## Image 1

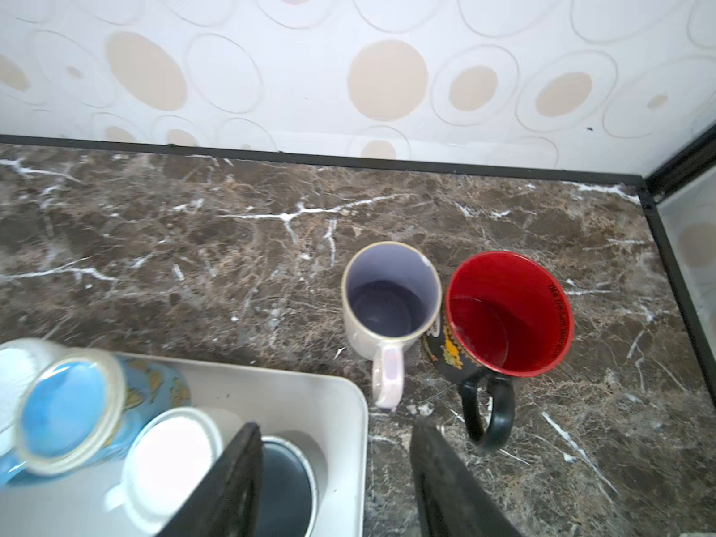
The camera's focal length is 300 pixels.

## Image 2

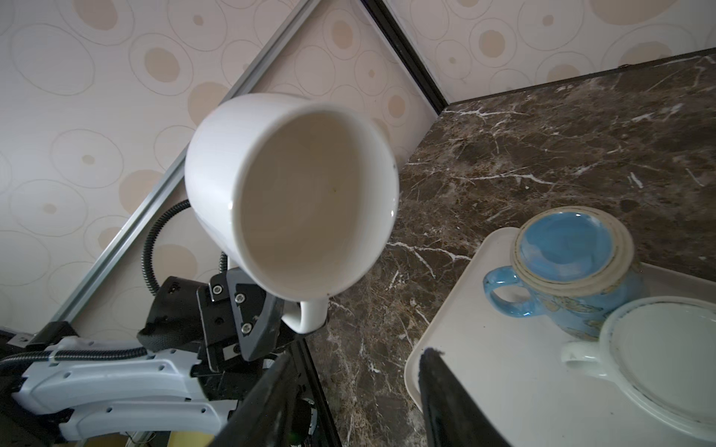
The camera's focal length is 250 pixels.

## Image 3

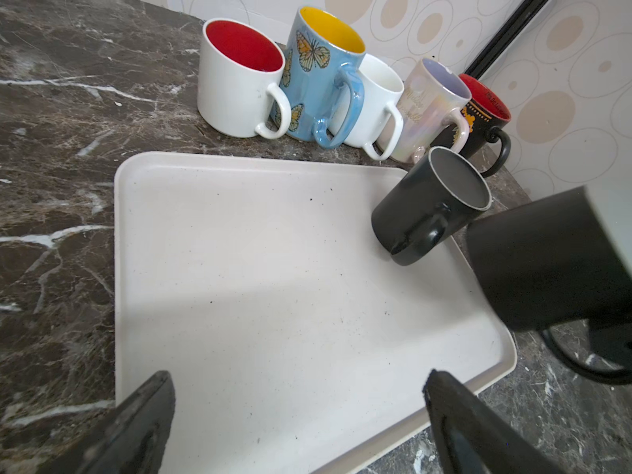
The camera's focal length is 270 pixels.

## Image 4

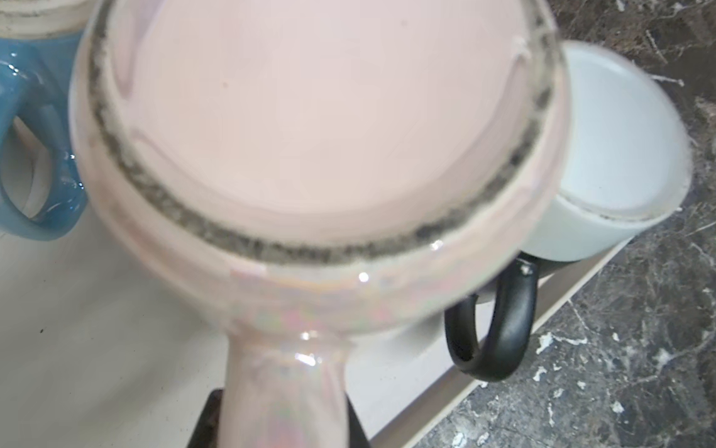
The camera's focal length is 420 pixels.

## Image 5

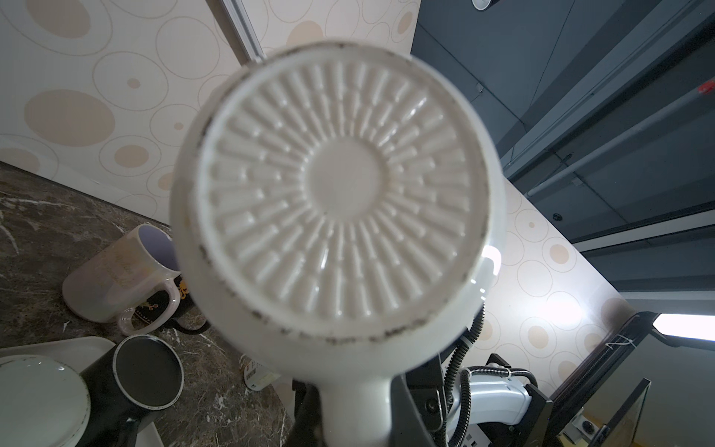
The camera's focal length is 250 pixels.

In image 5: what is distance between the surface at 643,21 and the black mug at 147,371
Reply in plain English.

Best guess: 272.4 cm.

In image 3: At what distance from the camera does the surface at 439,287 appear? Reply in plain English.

Roughly 32.8 cm.

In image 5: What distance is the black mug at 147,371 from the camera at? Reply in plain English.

Around 25.2 cm.

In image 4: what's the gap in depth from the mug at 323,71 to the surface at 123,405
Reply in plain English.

It's 12.2 cm deeper.

